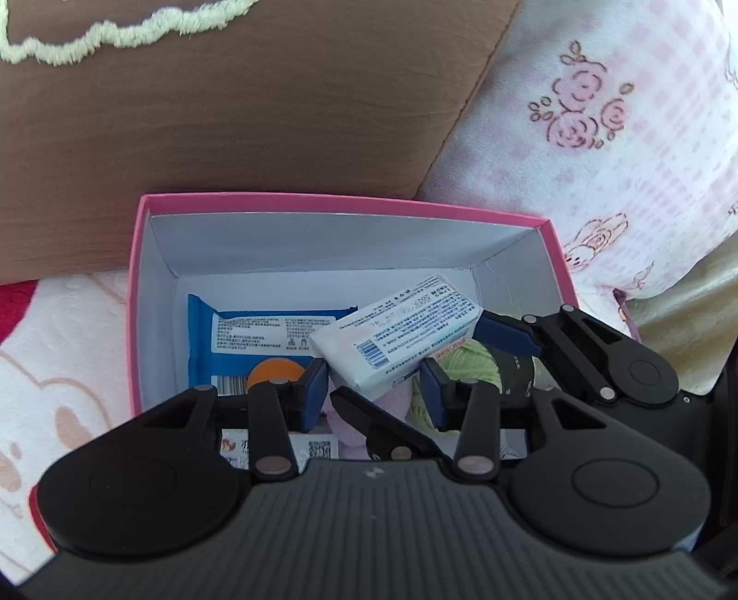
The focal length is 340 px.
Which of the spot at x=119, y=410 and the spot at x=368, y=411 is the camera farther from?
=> The spot at x=119, y=410.
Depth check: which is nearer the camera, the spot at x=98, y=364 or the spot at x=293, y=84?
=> The spot at x=293, y=84.
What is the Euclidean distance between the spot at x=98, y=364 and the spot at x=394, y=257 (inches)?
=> 9.6 inches.
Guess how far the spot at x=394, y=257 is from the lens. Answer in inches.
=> 10.9 inches.
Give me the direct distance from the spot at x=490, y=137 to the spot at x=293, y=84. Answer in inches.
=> 6.0 inches.
